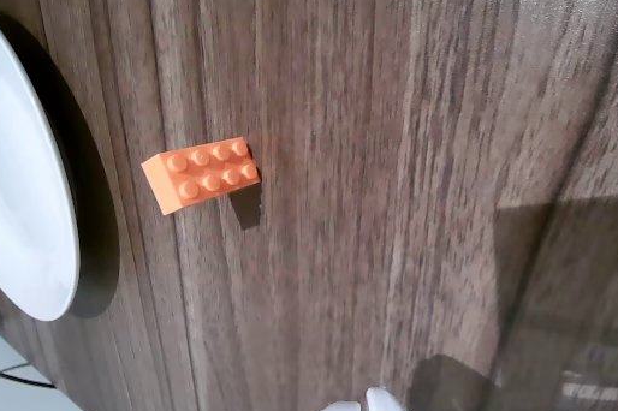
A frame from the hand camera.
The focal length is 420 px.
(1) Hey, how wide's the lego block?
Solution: 0.6 inches
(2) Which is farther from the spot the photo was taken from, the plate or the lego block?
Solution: the plate
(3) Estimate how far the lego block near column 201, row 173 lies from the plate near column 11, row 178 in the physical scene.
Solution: 8.2 inches
